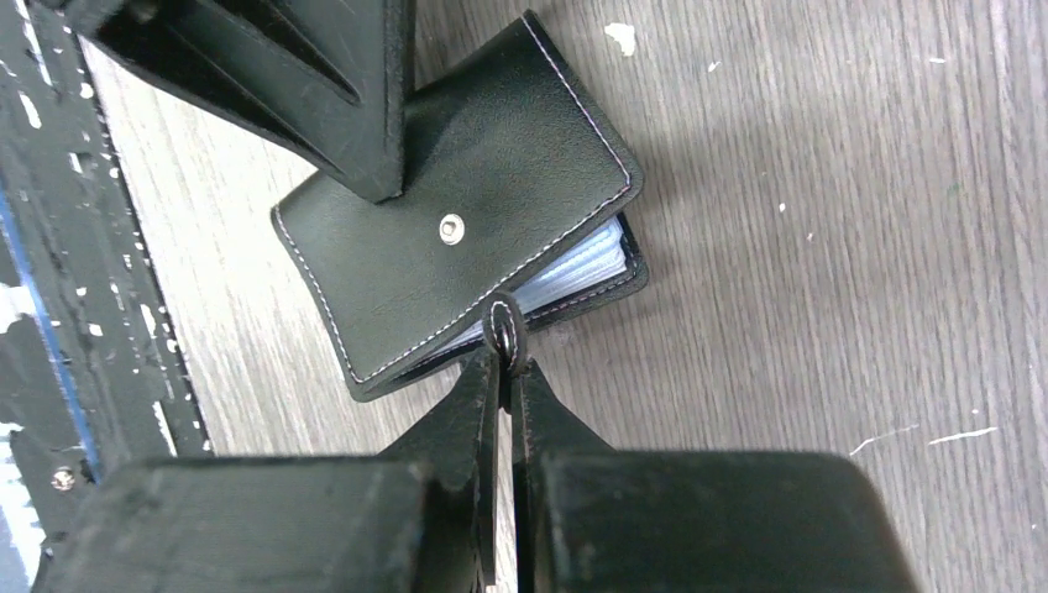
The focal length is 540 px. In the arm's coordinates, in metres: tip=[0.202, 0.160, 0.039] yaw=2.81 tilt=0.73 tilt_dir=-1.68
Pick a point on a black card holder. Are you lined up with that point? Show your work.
Black card holder: at (522, 166)
Going straight down, the gripper lands at: (526, 341)
Offset right in the image ≈ 0.004 m
Offset up in the image ≈ 0.055 m
Image right, in the arm's axes = (cos(yaw), sin(yaw)) = (cos(2.81), sin(2.81)) = (-0.946, 0.326)
Image up, in the arm's axes = (-sin(yaw), cos(yaw)) = (-0.326, -0.946)
Move = offset right * image right + offset up * image up = 0.004 * (-0.946, 0.326) + 0.055 * (-0.326, -0.946) = (-0.022, -0.051) m
Goal = tip + move = (0.202, 0.160) + (-0.022, -0.051) = (0.180, 0.109) m
Length of the move = sqrt((-0.022)^2 + (-0.051)^2) = 0.056 m
Lined up (within 0.02 m)? 0.056 >= 0.02, so no
